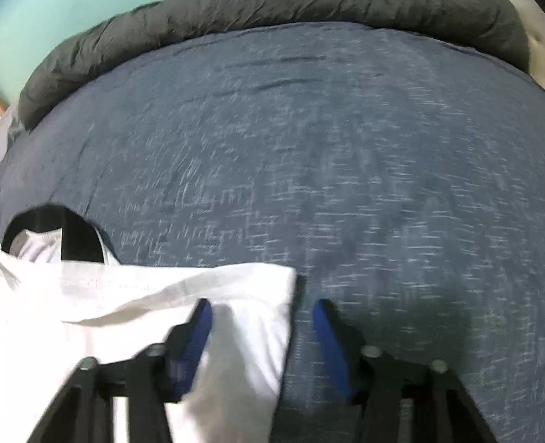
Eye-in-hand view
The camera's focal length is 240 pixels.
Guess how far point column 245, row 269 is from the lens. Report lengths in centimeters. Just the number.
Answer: 14.5
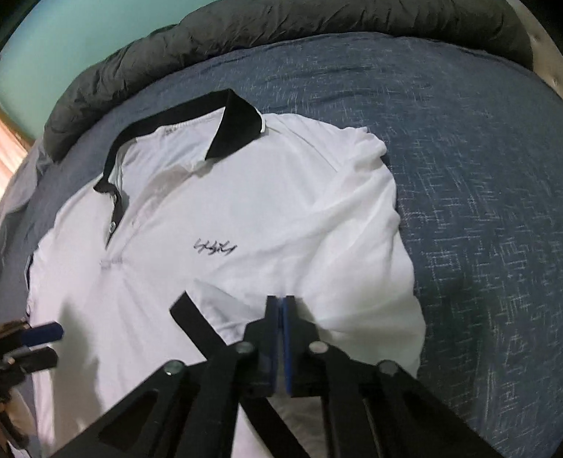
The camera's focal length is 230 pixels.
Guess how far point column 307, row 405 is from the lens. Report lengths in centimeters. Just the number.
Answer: 8.5
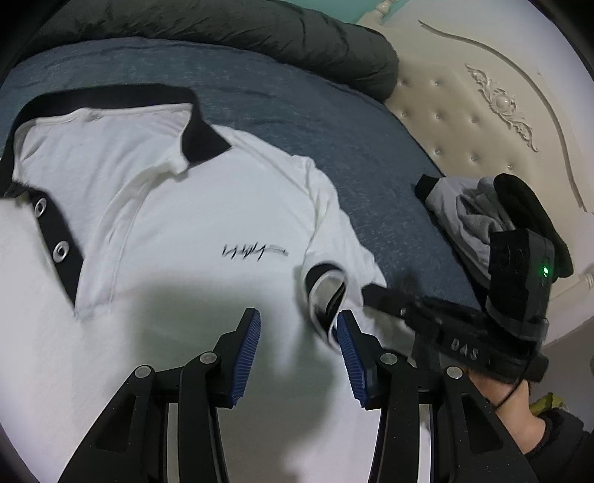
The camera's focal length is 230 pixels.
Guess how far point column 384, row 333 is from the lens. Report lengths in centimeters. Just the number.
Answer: 18.8
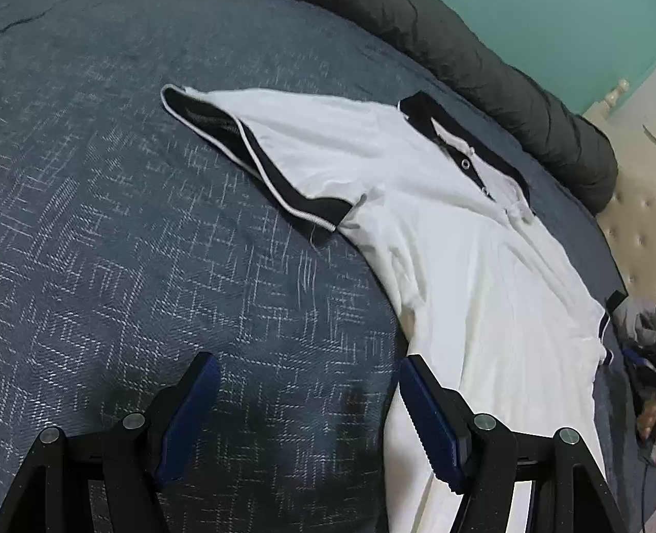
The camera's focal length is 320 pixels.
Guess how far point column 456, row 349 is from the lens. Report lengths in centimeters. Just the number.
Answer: 18.5
